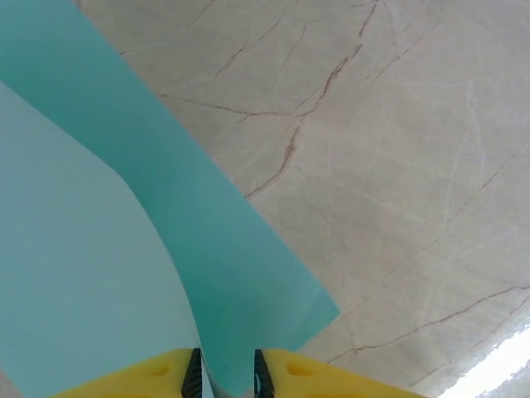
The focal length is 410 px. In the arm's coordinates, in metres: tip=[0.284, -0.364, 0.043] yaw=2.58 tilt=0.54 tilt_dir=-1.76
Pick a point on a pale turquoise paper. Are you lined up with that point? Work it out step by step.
Pale turquoise paper: at (254, 297)
Spot straight below the gripper: (244, 343)
Offset right in the picture ≈ 0.003 m
Offset up in the picture ≈ 0.014 m
Picture right, in the arm's axes = (cos(yaw), sin(yaw)) = (cos(2.58), sin(2.58)) = (-0.846, 0.533)
Picture up, in the arm's axes = (-sin(yaw), cos(yaw)) = (-0.533, -0.846)
Move = offset right × picture right + offset up × picture up = 0.003 × (-0.846, 0.533) + 0.014 × (-0.533, -0.846) = (-0.010, -0.010) m
Goal = tip + move = (0.284, -0.364) + (-0.010, -0.010) = (0.274, -0.374) m
Length of the move = √((-0.010)² + (-0.010)²) = 0.014 m
Lined up (within 0.02 m)? 0.014 < 0.02, so yes
